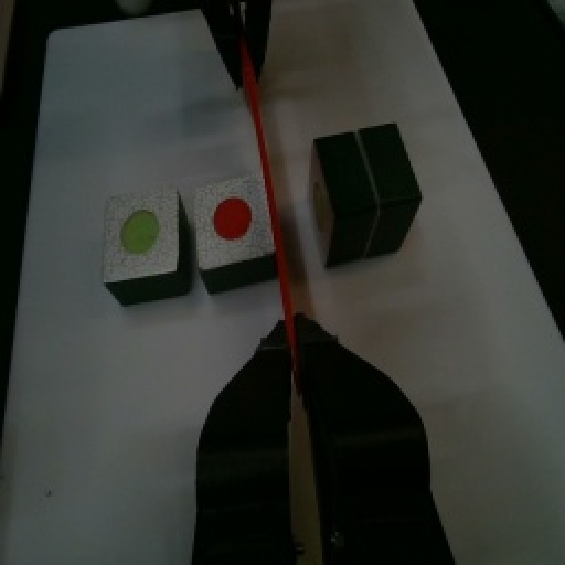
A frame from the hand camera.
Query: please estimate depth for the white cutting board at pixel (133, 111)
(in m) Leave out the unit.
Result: 0.20
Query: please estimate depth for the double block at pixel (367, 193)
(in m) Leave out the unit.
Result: 0.15
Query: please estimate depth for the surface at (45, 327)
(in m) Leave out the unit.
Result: 0.16
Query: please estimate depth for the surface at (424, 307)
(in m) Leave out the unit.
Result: 0.17
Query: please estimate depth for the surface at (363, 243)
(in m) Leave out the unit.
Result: 0.16
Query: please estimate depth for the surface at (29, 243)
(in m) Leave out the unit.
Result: 0.18
